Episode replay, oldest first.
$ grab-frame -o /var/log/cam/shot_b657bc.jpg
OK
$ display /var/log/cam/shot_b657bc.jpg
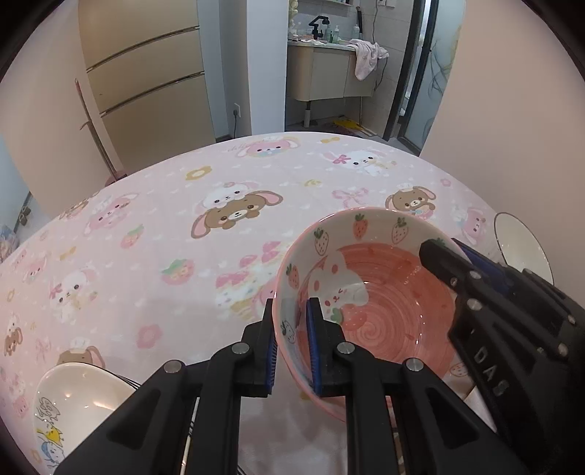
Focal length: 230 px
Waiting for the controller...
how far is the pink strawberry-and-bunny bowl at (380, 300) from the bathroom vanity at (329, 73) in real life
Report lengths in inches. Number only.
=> 59.6
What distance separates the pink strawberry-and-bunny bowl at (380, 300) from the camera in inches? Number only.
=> 5.9
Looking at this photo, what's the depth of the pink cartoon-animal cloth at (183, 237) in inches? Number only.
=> 7.9
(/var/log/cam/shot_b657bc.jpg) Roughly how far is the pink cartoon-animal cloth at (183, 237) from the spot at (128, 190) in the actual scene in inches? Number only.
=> 5.7
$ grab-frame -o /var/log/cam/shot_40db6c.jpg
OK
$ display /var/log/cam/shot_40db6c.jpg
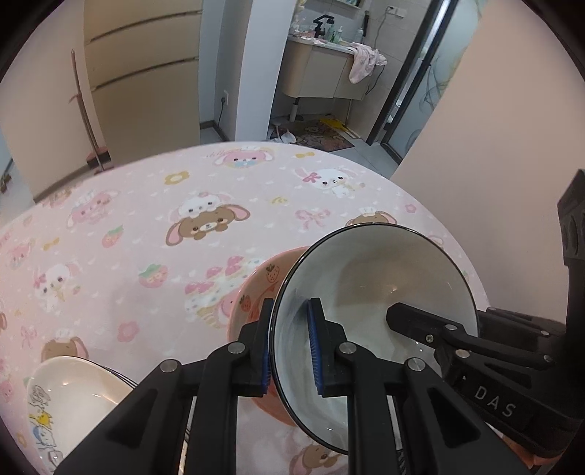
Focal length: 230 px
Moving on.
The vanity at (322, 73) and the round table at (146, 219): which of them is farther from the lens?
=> vanity
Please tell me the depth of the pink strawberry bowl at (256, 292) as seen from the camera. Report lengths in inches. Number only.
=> 5.6
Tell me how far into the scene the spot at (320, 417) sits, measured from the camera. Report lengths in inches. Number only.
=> 3.3
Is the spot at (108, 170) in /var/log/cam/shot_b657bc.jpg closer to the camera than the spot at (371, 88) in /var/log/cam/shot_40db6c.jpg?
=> yes
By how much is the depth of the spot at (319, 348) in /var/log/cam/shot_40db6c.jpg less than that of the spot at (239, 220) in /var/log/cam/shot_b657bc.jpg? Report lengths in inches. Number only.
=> 5.3
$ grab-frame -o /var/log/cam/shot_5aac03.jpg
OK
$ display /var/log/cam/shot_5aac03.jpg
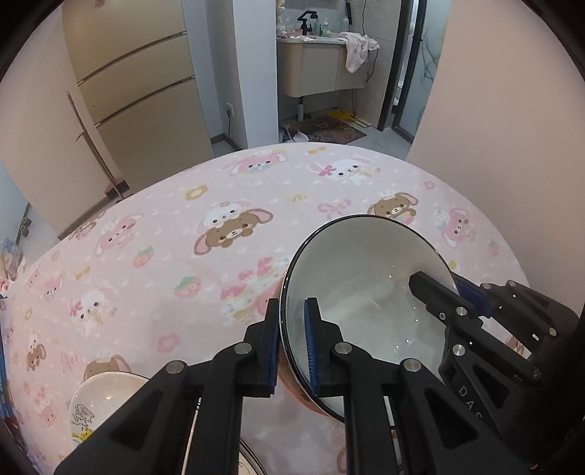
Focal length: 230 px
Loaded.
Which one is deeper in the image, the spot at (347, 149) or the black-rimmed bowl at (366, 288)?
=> spot at (347, 149)
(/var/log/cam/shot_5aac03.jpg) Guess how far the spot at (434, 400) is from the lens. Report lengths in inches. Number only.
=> 2.0
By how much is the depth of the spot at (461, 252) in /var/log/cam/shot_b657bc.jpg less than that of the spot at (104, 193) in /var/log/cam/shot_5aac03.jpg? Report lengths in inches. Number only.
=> 38.3
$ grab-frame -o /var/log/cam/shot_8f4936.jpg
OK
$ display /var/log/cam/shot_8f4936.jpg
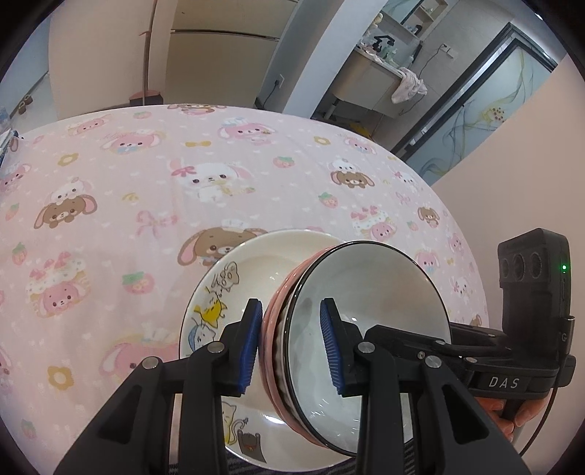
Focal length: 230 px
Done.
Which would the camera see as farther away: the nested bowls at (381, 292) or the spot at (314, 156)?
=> spot at (314, 156)
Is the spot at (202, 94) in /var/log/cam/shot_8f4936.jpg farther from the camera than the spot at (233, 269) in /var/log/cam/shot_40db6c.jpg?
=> yes
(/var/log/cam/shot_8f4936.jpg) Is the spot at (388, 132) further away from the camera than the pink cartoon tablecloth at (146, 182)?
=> yes
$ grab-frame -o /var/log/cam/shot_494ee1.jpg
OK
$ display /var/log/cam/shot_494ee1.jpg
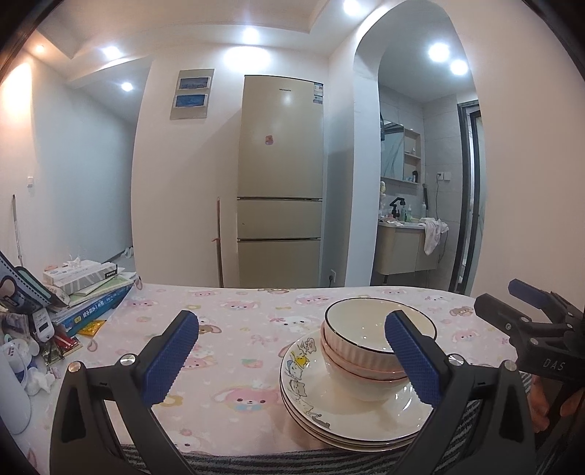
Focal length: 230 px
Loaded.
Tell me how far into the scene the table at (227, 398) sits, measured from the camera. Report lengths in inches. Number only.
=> 8.5
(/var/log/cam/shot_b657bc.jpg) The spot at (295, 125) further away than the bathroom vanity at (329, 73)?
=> yes
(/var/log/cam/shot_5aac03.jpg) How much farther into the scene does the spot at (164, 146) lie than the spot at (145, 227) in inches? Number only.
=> 25.6
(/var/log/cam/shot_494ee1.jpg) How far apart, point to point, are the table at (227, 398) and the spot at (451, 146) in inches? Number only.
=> 101.4
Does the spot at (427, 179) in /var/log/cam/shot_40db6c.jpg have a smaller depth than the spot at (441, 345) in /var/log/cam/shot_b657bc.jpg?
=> no
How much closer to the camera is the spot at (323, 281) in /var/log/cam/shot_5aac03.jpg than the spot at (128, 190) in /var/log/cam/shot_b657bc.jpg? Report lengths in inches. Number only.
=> 4.1
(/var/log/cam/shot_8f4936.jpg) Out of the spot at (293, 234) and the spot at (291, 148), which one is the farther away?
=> spot at (291, 148)
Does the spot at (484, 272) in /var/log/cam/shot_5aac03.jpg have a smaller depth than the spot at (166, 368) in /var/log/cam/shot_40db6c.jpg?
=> no
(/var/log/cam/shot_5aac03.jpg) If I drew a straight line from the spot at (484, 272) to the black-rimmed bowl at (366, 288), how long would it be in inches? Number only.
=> 8.6
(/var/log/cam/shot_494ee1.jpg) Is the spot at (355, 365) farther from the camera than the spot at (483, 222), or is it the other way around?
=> spot at (483, 222)
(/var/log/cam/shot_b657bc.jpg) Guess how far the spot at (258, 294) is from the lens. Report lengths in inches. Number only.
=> 6.7
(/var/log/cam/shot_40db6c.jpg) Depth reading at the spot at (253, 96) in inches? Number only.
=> 42.6
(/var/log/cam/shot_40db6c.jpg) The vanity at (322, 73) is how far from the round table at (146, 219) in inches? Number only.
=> 57.1
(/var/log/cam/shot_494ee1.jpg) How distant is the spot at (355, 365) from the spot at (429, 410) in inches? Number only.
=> 5.1
